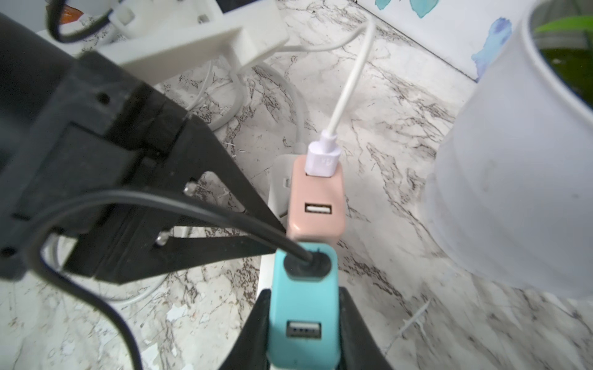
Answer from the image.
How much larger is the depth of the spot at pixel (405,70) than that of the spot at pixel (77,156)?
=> Measured from the camera, the spot at pixel (405,70) sits behind the spot at pixel (77,156) by 7.4 inches.
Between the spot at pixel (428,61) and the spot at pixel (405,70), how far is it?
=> The real-world distance between the spot at pixel (405,70) and the spot at pixel (428,61) is approximately 1.4 inches.
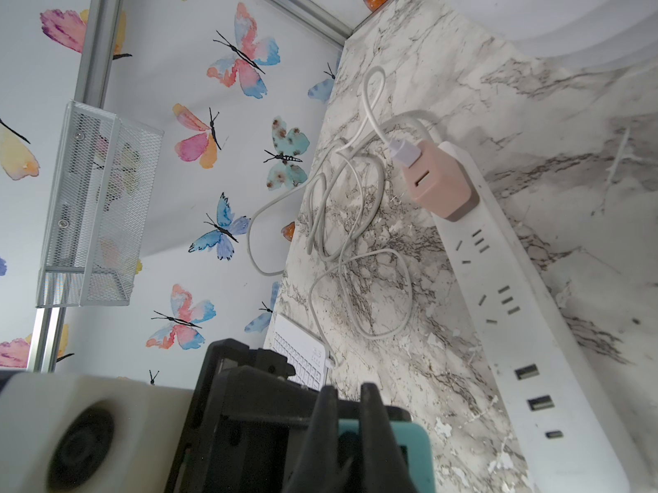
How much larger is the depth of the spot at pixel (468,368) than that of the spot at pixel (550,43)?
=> Measured from the camera, the spot at pixel (468,368) sits behind the spot at pixel (550,43) by 2.7 inches.
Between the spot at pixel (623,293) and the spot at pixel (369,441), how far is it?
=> The real-world distance between the spot at pixel (369,441) and the spot at pixel (623,293) is approximately 6.2 inches.
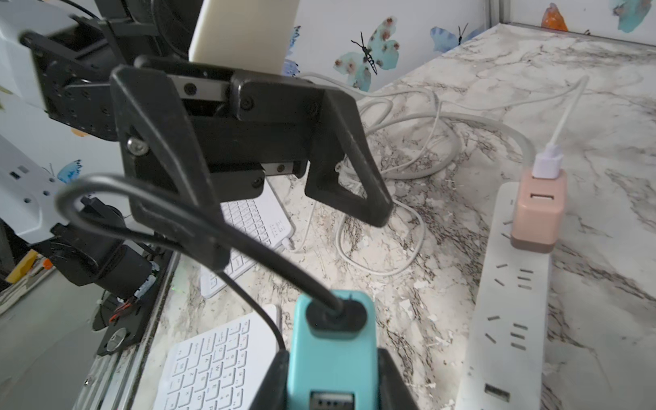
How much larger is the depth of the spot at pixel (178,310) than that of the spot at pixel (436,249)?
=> Measured from the camera, the spot at pixel (178,310) sits behind the spot at pixel (436,249) by 4.0 inches.
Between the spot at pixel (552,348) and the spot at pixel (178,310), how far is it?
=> The real-world distance between the spot at pixel (178,310) and the spot at pixel (552,348) is approximately 16.1 inches.
